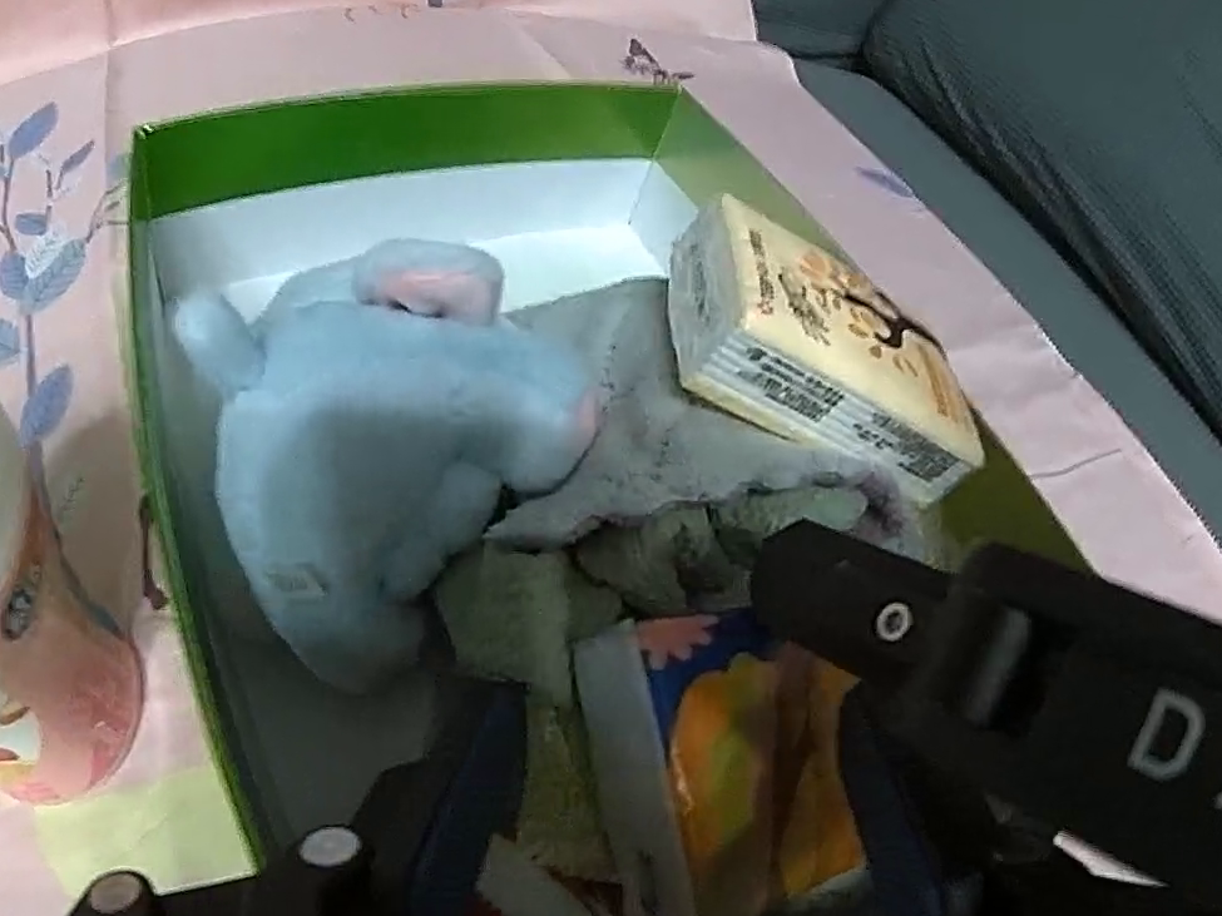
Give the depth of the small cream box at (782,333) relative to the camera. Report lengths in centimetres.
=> The camera is 14.2 cm from the small cream box at (782,333).
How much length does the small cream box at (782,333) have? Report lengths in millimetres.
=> Best guess, 81 mm.
